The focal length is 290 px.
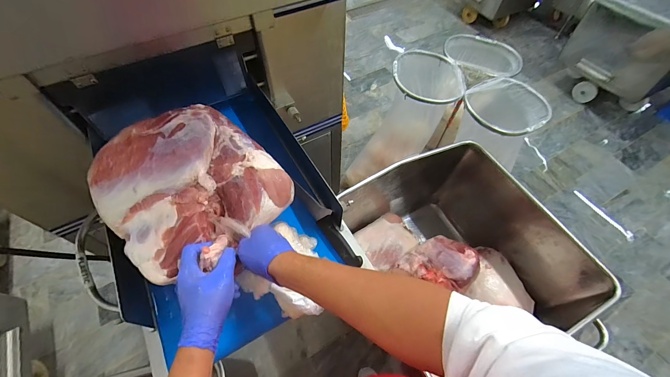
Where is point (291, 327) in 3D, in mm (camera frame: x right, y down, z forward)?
(-203, 651, 1340)

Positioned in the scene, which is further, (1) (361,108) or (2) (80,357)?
(1) (361,108)

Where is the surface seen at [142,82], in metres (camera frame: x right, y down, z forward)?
(-0.446, -0.244, 0.663)

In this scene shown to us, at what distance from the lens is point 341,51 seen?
85.8 cm

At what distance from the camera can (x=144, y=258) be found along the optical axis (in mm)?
464

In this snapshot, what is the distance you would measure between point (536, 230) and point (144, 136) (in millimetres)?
1219

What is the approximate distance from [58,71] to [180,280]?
19.90 inches

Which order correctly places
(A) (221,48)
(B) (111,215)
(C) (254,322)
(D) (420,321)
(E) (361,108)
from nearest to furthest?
(D) (420,321), (B) (111,215), (C) (254,322), (A) (221,48), (E) (361,108)

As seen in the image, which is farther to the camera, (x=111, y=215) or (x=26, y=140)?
(x=26, y=140)

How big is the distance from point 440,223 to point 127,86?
138.8 cm

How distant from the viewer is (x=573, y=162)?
6.201 ft

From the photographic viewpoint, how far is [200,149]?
52.6 centimetres

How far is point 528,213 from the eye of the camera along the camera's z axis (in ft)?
3.38

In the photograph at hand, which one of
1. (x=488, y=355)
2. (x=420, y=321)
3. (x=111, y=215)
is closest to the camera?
(x=488, y=355)

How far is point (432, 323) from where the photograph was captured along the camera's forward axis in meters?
0.31

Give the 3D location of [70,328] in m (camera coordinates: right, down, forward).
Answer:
(-1.235, 0.655, 1.338)

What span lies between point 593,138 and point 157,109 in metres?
2.68

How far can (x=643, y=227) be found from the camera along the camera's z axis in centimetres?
170.0

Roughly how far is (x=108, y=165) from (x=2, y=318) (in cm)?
112.7

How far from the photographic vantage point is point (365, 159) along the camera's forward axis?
1633 millimetres

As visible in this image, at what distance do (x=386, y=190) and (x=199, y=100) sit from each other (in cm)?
74.7

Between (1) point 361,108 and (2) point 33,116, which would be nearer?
(2) point 33,116

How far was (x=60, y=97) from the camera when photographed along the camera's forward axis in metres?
0.60
